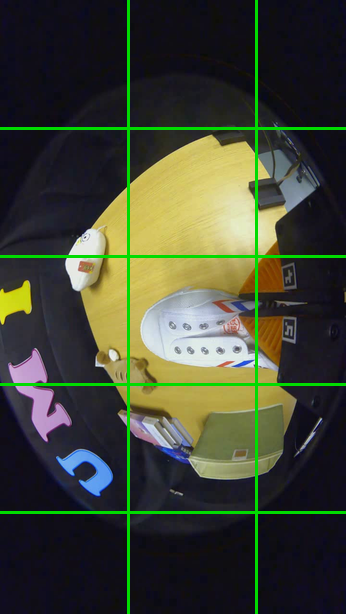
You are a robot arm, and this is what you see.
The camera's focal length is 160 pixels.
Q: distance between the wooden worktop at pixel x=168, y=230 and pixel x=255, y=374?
around 39.3 centimeters

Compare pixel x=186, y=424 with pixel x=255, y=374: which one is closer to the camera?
pixel x=255, y=374

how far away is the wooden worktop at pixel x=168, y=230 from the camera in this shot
around 31.1 centimeters

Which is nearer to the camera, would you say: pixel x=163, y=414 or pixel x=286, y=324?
pixel x=286, y=324

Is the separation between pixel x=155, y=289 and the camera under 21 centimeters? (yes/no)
no

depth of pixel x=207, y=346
around 14.8 centimeters

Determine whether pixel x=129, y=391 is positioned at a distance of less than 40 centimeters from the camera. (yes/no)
no

